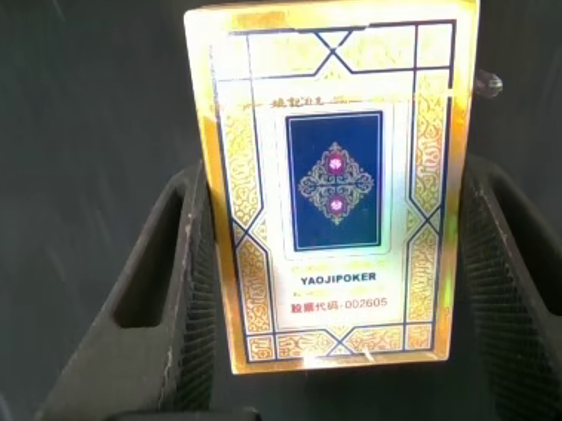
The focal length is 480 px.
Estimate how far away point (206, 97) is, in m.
0.10
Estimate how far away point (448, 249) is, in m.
0.11
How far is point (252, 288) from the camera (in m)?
0.12
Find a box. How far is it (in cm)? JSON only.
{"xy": [334, 76], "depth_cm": 9.7}
